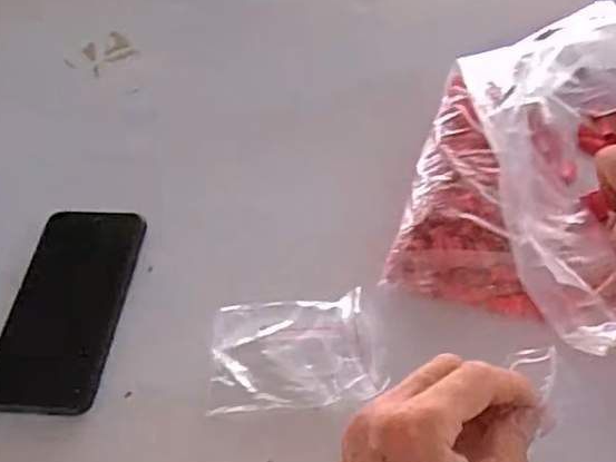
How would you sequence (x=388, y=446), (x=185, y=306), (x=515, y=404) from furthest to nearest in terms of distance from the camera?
(x=185, y=306)
(x=515, y=404)
(x=388, y=446)

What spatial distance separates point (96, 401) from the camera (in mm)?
459

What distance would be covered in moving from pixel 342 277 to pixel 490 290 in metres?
0.363

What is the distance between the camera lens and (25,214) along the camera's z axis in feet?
2.068

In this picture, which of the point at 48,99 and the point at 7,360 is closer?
the point at 7,360

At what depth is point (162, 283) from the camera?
513mm

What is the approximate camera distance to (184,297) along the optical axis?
514 mm

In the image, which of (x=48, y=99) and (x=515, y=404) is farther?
(x=48, y=99)

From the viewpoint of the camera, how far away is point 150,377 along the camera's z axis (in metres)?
0.469

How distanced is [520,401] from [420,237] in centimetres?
17.6

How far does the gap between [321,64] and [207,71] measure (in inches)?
5.39

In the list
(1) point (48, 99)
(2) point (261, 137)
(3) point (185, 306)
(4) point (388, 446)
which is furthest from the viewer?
(2) point (261, 137)

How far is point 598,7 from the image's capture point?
2.038 feet

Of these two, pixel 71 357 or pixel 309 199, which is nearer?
pixel 71 357

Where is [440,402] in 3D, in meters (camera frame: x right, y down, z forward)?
(0.056, 0.073, 0.288)

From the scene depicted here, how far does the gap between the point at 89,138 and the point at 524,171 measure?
1.368 ft

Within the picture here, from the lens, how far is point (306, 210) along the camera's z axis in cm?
79.9

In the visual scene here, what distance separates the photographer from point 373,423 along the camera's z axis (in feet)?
0.951

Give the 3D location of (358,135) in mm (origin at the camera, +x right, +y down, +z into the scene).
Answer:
(60, -114, 821)

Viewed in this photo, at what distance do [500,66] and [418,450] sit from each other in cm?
33.5

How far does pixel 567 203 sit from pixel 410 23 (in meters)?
0.397

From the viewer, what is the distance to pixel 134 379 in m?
0.466

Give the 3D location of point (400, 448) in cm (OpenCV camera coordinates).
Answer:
(3.8, 9.0, 28.0)
